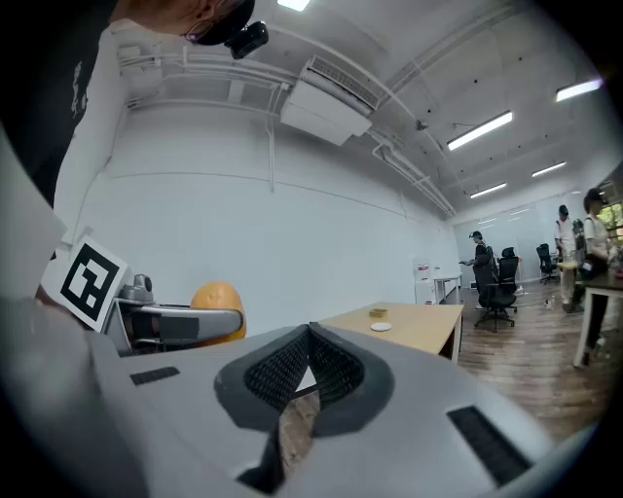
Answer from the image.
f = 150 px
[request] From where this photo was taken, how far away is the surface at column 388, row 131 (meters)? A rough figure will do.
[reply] 1.62 meters
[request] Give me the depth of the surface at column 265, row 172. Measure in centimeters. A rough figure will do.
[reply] 125 centimeters
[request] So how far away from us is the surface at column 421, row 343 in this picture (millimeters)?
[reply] 581 millimeters
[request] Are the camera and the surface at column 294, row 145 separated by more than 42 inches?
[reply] yes
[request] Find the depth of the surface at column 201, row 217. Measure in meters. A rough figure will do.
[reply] 0.94 meters
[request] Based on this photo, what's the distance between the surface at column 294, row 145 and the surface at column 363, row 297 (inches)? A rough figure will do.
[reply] 76 inches
